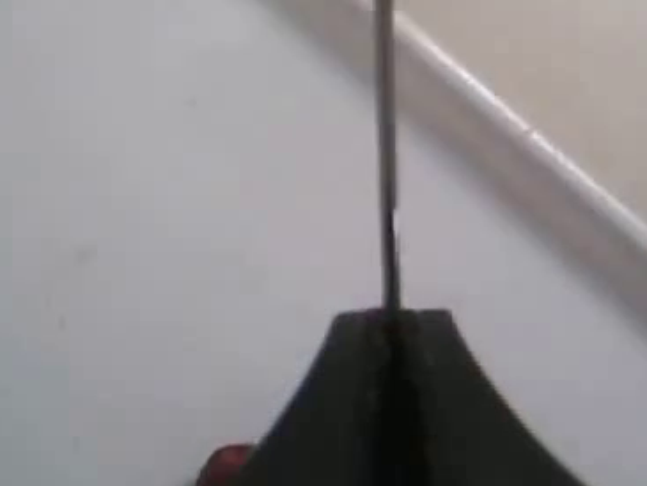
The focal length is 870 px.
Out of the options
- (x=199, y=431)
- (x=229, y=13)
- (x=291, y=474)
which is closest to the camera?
(x=291, y=474)

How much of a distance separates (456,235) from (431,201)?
0.037 ft

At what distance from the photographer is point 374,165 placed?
0.779ft

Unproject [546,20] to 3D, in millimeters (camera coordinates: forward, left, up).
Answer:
(256, -68, 67)

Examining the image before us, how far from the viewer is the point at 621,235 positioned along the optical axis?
0.241 metres

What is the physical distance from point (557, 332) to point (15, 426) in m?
0.136

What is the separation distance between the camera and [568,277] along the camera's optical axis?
0.787 ft

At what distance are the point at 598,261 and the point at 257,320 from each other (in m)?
0.095

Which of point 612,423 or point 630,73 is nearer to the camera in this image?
point 612,423

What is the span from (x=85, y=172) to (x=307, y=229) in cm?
5.8

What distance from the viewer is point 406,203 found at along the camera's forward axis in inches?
9.32

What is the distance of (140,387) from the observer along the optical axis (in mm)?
218

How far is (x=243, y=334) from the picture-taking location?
0.734 feet

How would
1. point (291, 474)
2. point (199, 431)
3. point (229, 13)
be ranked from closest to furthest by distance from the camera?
point (291, 474) < point (199, 431) < point (229, 13)

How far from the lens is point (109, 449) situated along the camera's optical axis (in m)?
0.214

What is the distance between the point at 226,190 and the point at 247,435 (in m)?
0.061

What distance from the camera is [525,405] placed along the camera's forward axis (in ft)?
0.759

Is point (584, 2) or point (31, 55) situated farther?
point (584, 2)

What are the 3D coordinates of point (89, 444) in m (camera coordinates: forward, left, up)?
(0.214, 0.054, -0.046)

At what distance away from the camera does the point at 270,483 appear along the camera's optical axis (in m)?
0.080

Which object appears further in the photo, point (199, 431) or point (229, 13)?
point (229, 13)

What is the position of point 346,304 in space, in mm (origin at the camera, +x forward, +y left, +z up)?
(229, -6, -16)

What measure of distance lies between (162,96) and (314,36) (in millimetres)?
46
